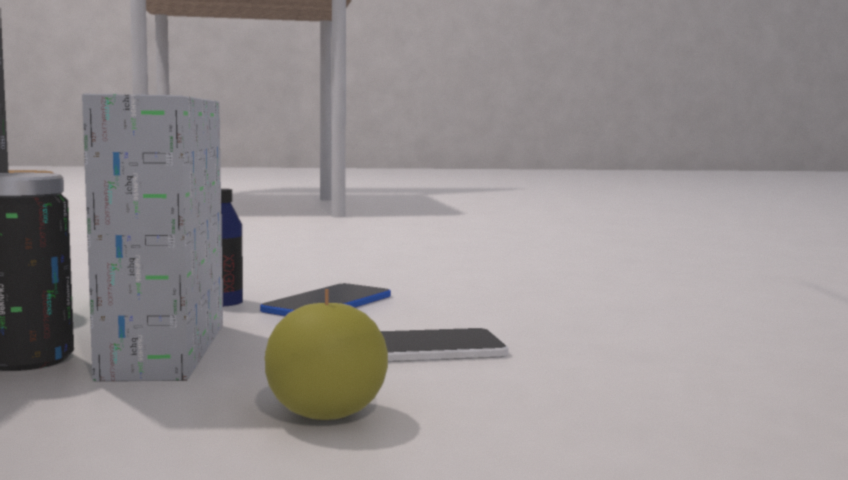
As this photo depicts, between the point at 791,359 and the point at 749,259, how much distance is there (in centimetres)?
58.0

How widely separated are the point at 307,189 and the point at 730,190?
1299 millimetres

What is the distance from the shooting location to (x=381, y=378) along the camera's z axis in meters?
0.554

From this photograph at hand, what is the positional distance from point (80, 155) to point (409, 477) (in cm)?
325.9

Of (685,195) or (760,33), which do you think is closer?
(685,195)

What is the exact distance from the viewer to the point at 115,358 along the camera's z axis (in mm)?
633

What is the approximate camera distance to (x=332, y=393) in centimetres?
53.1

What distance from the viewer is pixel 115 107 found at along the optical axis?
0.609 m

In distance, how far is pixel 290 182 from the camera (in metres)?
2.712

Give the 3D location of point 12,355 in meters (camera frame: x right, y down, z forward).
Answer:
(-0.310, 0.087, 0.650)

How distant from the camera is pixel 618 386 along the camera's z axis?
0.644 m

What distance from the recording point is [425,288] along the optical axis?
3.321ft

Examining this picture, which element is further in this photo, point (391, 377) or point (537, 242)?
point (537, 242)

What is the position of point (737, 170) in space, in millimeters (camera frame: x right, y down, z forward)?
(1422, -315, 3916)

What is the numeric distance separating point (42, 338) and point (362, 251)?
66.8 centimetres

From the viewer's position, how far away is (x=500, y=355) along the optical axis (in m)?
0.716

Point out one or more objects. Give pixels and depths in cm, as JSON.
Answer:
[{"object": "phone", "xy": [336, 295], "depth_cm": 92.2}]

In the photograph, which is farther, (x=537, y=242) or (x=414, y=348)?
(x=537, y=242)
